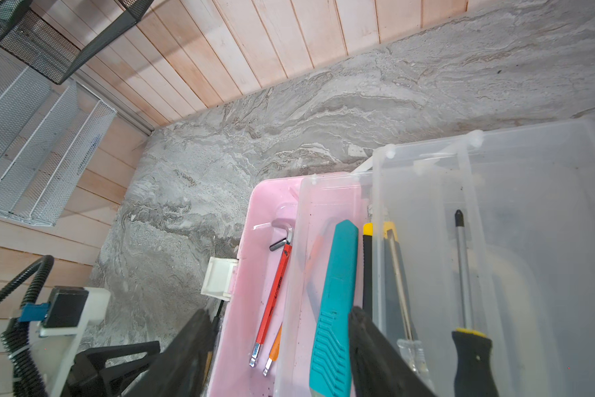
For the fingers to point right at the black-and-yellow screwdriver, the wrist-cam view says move down.
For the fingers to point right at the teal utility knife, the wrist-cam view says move down.
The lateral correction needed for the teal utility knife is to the right.
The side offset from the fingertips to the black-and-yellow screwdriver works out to 11 centimeters to the right.
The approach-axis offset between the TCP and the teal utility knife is 4 centimeters.
